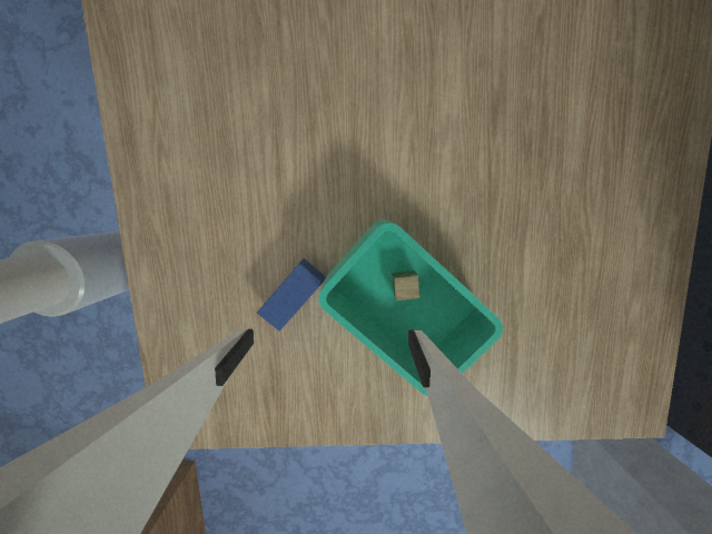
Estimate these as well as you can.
What's the range from the camera to the block at x=405, y=285? Round it. Answer in a sentence.
=> I'd say 37 centimeters.
I need to know if the bin at x=392, y=318 is closer than 71 centimeters to the camera. (Y/N)
=> Y.
Q: distance between the block at x=405, y=285 and the spot at pixel x=642, y=465? Round it. Tell me briefly.
=> About 135 centimeters, straight-line.
How far are the spot at pixel x=645, y=117 and the bin at x=392, y=318 from each other? Round it. Tell me briefly.
=> Approximately 36 centimeters.
Depth check: which is nearer the camera, the spot at pixel x=134, y=284 or the spot at pixel x=642, y=465? Tell me briefly.
=> Should be the spot at pixel x=134, y=284.
how far the spot at pixel x=309, y=476 from the spot at pixel x=623, y=183
Round it. Answer in a sentence.
=> The distance is about 153 centimeters.
The spot at pixel x=623, y=183 and the spot at pixel x=309, y=476: which is further from the camera? Answer in a sentence.
=> The spot at pixel x=309, y=476 is the more distant one.
